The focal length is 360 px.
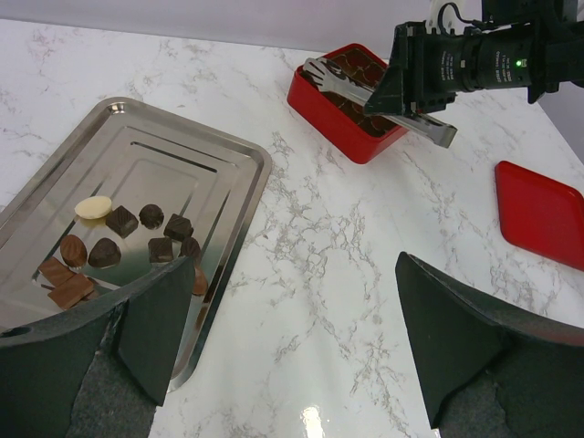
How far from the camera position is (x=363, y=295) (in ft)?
1.522

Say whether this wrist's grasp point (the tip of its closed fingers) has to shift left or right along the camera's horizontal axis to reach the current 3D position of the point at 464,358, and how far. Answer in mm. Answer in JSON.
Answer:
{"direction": "right", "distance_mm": 44}

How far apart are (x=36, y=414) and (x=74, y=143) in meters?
0.487

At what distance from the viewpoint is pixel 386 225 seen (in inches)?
20.90

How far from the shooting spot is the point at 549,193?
66.8cm

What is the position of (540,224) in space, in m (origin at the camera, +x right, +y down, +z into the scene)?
(0.425, 0.008, 0.618)

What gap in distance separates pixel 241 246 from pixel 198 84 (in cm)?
30.2

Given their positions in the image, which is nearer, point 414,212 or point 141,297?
point 141,297

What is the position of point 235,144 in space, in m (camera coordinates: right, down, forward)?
(-0.090, -0.112, 0.527)

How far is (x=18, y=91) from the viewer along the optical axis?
488 millimetres

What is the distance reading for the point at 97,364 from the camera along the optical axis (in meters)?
0.078

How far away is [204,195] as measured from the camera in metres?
0.477

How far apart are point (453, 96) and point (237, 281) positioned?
0.348 m

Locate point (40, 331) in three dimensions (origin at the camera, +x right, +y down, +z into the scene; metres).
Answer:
(-0.054, 0.023, 0.074)

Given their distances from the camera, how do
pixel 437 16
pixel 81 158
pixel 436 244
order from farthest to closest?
pixel 436 244 > pixel 81 158 > pixel 437 16

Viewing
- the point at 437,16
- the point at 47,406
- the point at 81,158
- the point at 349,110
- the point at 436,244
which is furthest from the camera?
the point at 349,110

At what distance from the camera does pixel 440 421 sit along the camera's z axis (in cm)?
10.5

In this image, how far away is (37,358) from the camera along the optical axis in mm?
61

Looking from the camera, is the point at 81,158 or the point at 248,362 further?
the point at 81,158

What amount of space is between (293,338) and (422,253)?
0.235 m

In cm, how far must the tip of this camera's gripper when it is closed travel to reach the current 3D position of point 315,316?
30.0

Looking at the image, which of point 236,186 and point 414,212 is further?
point 414,212

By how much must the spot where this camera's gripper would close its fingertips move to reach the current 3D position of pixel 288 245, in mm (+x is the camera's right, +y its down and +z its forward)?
(-9, 15, 323)

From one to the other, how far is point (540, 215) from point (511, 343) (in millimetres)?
685

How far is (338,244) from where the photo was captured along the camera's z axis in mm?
493

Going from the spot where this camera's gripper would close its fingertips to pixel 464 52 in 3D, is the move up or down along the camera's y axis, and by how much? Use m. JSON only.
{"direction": "up", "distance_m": 0.191}

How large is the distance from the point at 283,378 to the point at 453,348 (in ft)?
1.071
